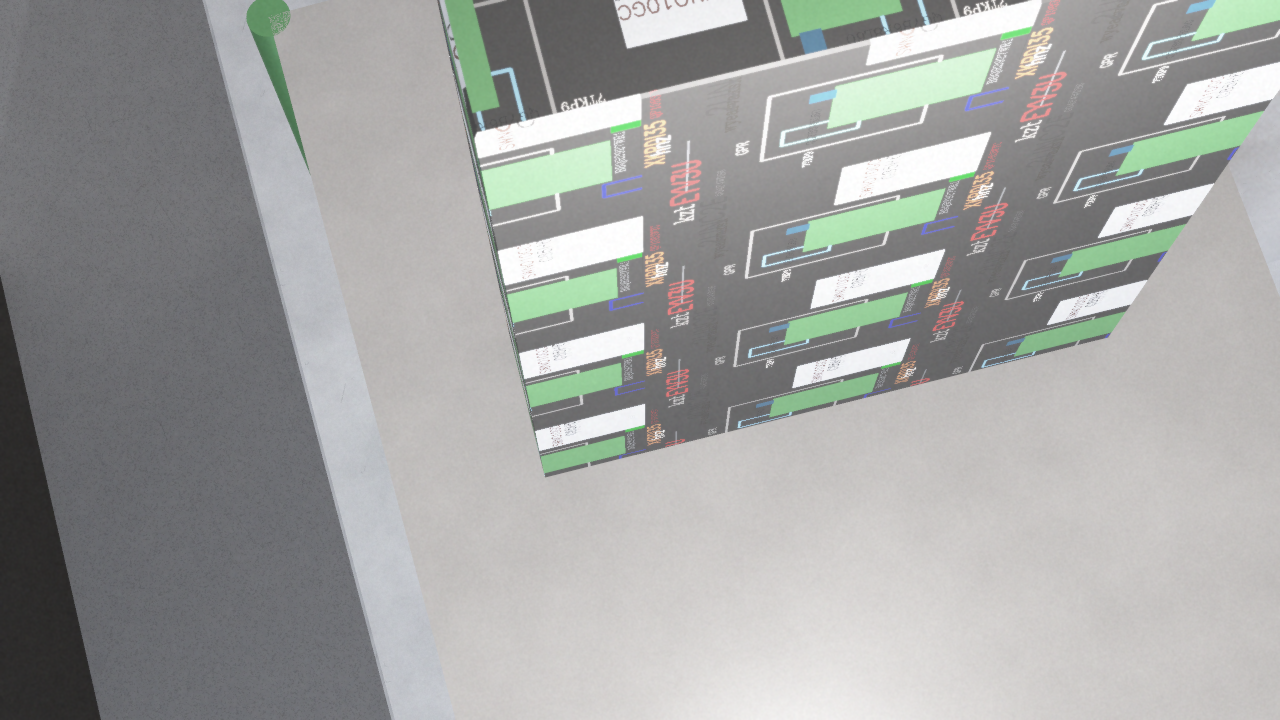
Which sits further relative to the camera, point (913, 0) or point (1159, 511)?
point (1159, 511)

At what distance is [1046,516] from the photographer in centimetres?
74.2

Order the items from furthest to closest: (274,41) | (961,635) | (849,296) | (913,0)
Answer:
(274,41) → (961,635) → (849,296) → (913,0)

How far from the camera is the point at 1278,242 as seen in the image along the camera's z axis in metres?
1.32

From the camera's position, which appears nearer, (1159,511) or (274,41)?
(1159,511)

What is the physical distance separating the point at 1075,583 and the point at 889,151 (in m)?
0.26

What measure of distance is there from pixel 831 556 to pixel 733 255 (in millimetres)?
198

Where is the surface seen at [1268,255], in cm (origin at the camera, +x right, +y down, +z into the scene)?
(38.2, -6.4, 134.6)

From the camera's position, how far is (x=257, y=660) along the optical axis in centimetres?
206.9

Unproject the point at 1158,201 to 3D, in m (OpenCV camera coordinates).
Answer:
(0.145, -0.044, 0.618)

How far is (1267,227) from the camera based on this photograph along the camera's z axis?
1.28m

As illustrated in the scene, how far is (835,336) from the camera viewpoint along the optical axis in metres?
0.67

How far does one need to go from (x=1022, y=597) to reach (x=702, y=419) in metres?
0.12

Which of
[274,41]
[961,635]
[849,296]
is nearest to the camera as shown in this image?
[849,296]

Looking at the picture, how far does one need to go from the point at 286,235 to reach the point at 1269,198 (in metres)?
0.59

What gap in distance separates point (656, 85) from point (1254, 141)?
0.73m

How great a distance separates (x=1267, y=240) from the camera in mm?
1310

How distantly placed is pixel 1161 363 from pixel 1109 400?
0.02 metres

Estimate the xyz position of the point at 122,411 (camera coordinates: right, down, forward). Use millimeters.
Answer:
(-500, 50, 2137)

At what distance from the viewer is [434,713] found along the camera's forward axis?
1.29 meters

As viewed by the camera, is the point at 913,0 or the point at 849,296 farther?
the point at 849,296

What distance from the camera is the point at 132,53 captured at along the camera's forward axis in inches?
88.21

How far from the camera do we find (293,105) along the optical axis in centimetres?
78.5
